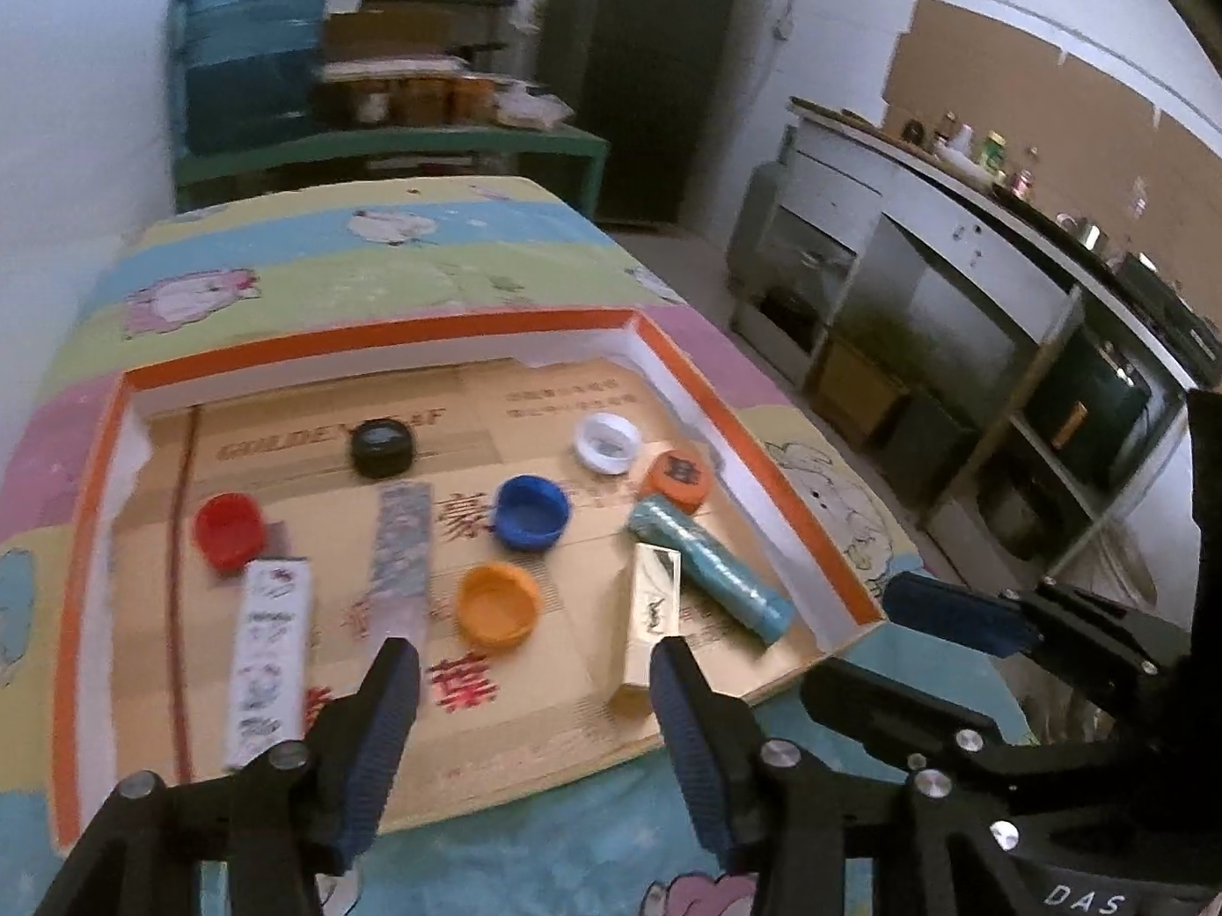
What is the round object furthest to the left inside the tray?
It is a red plastic cap.
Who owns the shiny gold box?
Can't tell from the photo.
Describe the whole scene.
A shallow cardboard tray holding bottle caps and small slim items sits on a table with a colourful cartoon-print cover. Black gripper parts reach in from the bottom and right. Behind the table are a cluttered bench and a counter with bottles on it.
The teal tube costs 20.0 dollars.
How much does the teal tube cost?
The teal tube costs 20.0 dollars.
What is the distance between the camera and the object seen at (x=678, y=472)? (in cm)
24.1 cm.
What's the straight distance from the red cap seen at (x=226, y=529) over to the blue cap seen at (x=532, y=511)? (in cm)
12.3 cm.
open gripper how much for the white cap seen at (x=607, y=443)? (in cm)
3.2 cm.
